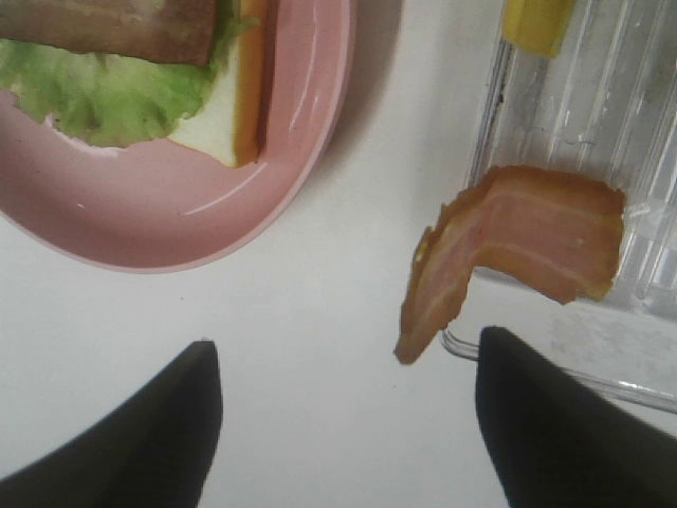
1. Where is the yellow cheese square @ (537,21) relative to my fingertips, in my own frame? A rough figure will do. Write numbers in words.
right by six centimetres; up by eight centimetres; forward by eight centimetres
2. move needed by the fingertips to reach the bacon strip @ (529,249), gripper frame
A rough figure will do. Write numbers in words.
right by six centimetres; up by one centimetre; forward by eight centimetres
